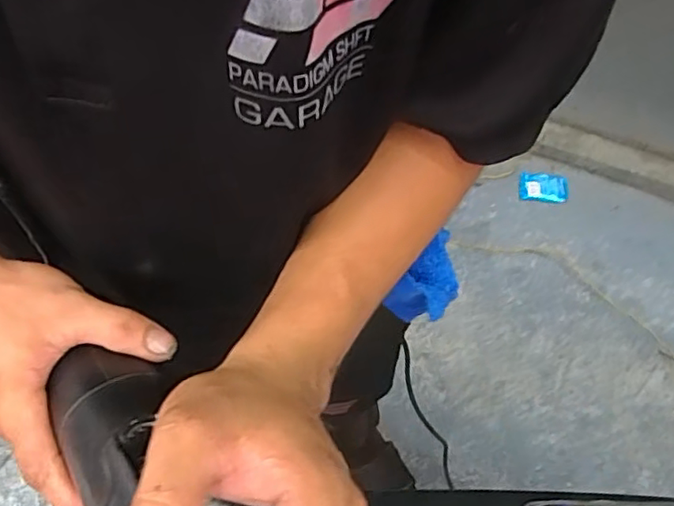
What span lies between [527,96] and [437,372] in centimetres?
99.8

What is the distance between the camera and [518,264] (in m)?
1.389

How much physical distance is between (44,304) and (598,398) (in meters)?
1.168

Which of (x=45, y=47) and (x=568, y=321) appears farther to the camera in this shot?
(x=568, y=321)

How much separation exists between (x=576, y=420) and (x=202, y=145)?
45.23 inches

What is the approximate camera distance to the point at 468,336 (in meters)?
1.279

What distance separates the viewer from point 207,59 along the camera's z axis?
0.232m

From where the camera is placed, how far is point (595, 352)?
1278mm

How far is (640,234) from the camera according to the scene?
4.639 feet

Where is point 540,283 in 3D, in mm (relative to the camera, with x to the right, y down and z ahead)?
(453, 68, 1363)

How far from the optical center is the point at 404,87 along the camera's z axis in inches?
10.52

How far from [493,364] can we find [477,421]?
0.133m

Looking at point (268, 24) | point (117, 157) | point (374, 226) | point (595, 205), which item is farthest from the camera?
point (595, 205)

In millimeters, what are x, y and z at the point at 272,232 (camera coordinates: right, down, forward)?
(-35, -11, 329)

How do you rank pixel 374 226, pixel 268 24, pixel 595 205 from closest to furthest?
pixel 268 24, pixel 374 226, pixel 595 205

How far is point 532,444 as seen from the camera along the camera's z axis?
1184 mm

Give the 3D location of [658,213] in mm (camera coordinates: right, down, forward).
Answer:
(750, -91, 1431)

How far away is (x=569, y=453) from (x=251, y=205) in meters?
1.084

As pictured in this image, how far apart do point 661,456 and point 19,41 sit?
127.4 centimetres

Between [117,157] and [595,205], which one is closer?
[117,157]

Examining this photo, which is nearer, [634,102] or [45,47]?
[45,47]

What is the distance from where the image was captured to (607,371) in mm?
1257

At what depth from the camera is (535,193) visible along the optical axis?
4.854 feet
